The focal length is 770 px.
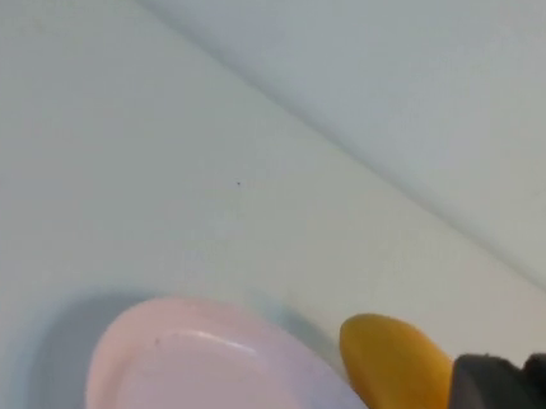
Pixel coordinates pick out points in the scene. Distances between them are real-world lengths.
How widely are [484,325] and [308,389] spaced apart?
10.39 inches

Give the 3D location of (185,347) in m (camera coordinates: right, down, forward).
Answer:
(-0.043, 0.071, 0.377)

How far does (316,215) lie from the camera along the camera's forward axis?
59.9 centimetres

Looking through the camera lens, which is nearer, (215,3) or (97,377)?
(97,377)

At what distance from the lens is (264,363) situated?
1.328ft

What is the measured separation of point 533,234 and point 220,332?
45.3cm

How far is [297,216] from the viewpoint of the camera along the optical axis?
57.7 centimetres

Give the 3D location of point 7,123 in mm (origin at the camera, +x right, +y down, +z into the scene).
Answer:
(-153, -47, 440)

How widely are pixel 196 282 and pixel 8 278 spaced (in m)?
0.118

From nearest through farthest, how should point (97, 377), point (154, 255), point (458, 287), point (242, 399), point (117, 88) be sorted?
point (97, 377) → point (242, 399) → point (154, 255) → point (117, 88) → point (458, 287)

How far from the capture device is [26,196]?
398 millimetres

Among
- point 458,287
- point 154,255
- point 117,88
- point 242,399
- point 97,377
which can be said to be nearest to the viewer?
point 97,377

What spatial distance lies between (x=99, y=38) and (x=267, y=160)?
164 millimetres

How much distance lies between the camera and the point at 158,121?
22.13 inches

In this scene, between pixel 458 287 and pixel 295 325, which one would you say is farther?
pixel 458 287

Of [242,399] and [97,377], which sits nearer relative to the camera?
[97,377]

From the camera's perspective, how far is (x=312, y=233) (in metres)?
0.570

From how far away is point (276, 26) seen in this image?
0.695 metres

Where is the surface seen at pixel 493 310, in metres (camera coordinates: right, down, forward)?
(0.185, 0.090, 0.661)

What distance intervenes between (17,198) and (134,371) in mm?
116

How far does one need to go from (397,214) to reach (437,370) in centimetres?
30.6

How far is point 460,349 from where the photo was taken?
1.852 ft

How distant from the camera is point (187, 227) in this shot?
0.471 meters
